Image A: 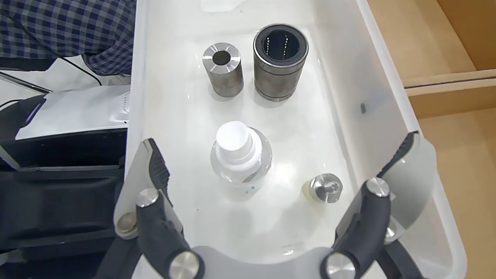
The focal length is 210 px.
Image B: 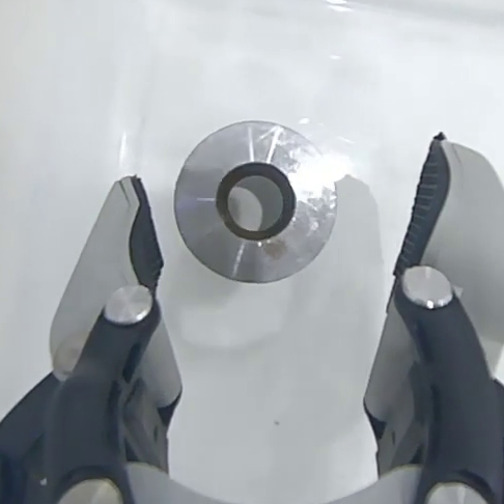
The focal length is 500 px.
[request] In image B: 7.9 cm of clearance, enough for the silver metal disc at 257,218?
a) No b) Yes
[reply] b
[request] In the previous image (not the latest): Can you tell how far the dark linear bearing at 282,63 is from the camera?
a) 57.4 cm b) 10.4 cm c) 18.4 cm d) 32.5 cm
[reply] c
